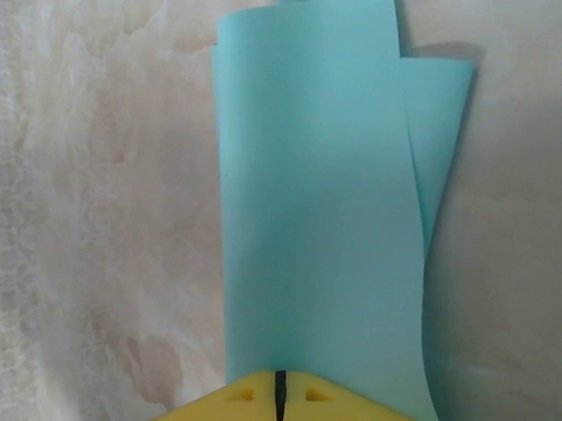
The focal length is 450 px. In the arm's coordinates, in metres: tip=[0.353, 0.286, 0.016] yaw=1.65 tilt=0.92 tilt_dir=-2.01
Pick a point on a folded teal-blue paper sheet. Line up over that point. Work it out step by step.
Folded teal-blue paper sheet: at (314, 235)
Going straight down, the gripper lands at: (303, 388)
Error right in the picture ≈ 0.005 m
Error up in the picture ≈ 0.034 m
Picture right, in the arm's axes = (cos(yaw), sin(yaw)) = (cos(1.65), sin(1.65)) = (-0.079, 0.997)
Picture up, in the arm's axes = (-sin(yaw), cos(yaw)) = (-0.997, -0.079)
Move = error right × picture right + error up × picture up = 0.005 × (-0.079, 0.997) + 0.034 × (-0.997, -0.079) = (-0.034, 0.002) m
Goal = tip + move = (0.353, 0.286) + (-0.034, 0.002) = (0.319, 0.288) m
Length of the move = √((-0.034)² + 0.002²) = 0.034 m
Lined up to begin with (within 0.02 m)? 0.034 ≥ 0.02, so no
